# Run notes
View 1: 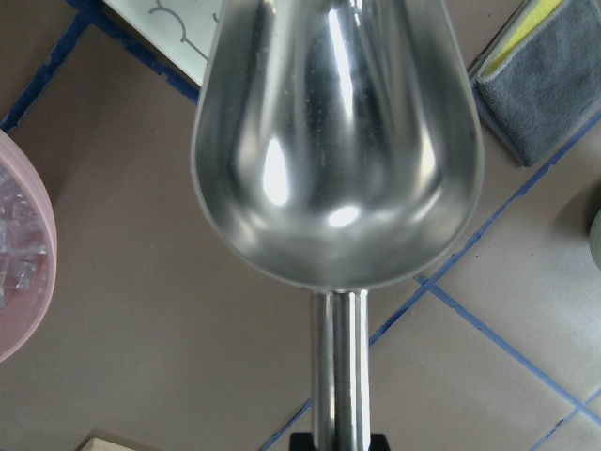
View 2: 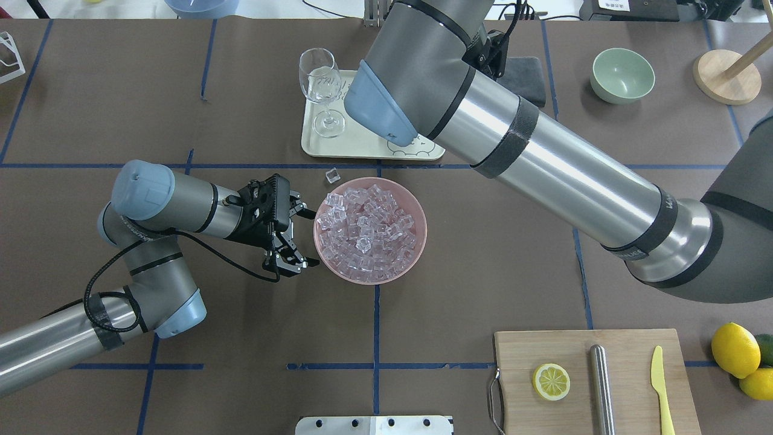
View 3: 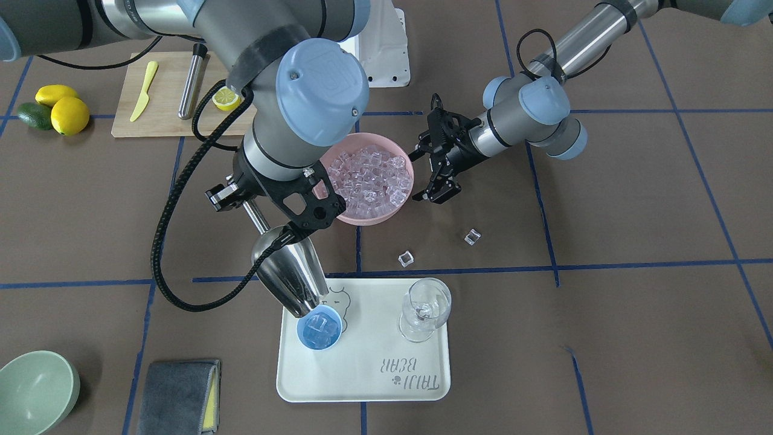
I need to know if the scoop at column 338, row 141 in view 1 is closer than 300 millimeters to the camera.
yes

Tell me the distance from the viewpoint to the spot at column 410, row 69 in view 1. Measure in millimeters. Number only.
124

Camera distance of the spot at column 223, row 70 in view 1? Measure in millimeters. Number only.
137

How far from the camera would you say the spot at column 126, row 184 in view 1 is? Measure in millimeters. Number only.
346

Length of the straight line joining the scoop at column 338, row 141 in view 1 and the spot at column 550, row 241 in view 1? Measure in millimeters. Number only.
462

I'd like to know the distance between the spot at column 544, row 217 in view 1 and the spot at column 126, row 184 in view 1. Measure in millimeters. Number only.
424

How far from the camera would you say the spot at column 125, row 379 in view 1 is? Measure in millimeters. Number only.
426

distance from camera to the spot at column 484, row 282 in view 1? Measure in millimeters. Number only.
492

